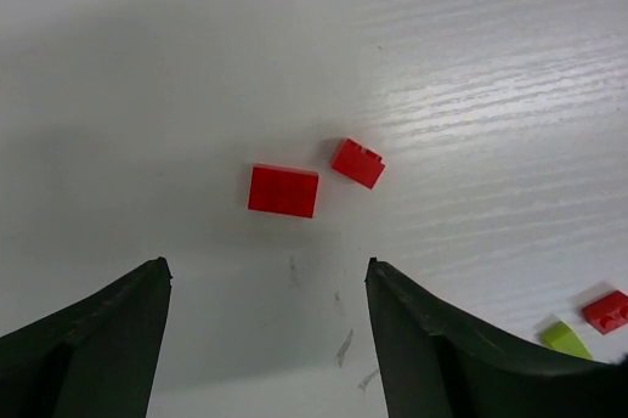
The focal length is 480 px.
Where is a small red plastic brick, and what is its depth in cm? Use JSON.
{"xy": [616, 309], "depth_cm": 17.8}
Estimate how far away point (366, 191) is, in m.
0.18
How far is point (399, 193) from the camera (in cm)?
17.8
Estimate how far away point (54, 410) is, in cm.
7.6
